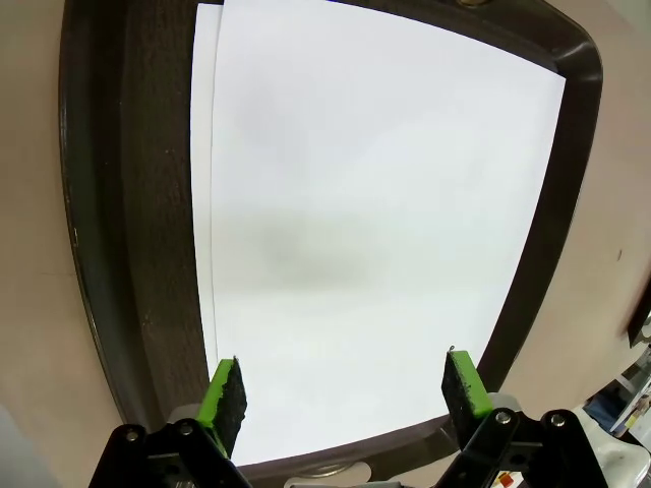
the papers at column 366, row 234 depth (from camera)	0.188 meters
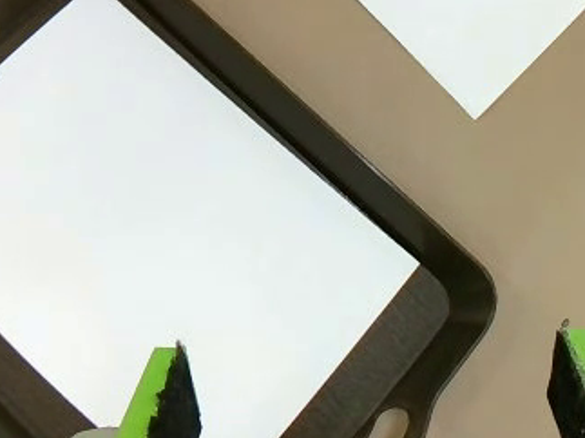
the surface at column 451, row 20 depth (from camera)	0.474 meters
